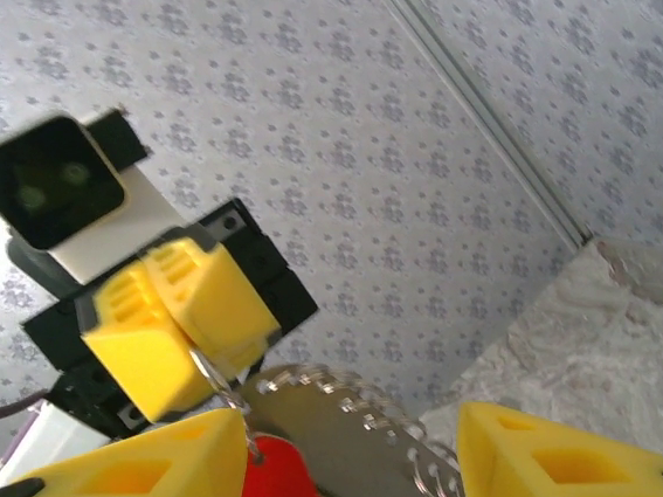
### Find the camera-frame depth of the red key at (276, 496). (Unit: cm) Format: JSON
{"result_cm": 11.9}

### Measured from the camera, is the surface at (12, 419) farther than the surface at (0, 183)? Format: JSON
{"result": true}

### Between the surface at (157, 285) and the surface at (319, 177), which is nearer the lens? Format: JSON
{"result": "surface at (157, 285)"}

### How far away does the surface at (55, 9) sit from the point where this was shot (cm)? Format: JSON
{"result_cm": 66.2}

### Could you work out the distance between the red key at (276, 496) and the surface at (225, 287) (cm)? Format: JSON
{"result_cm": 6.1}

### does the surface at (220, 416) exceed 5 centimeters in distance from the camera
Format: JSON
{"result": true}

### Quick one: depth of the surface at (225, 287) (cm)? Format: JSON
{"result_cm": 14.2}

